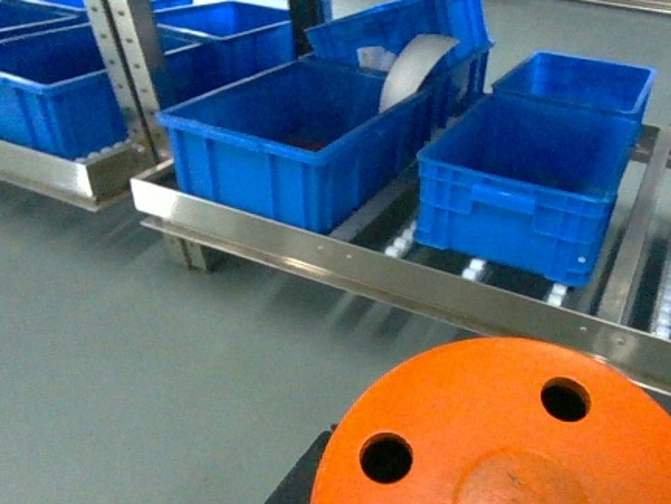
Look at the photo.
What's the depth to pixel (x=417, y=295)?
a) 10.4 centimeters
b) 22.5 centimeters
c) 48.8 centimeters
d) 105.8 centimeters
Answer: d
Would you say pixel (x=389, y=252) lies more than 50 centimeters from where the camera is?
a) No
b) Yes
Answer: b
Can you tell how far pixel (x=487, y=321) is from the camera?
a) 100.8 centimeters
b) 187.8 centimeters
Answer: a
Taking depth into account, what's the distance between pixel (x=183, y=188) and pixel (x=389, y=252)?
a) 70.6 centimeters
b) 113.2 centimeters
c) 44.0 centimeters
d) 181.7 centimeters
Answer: c
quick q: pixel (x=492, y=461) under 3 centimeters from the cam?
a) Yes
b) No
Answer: b
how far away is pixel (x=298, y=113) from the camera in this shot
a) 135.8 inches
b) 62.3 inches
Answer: b
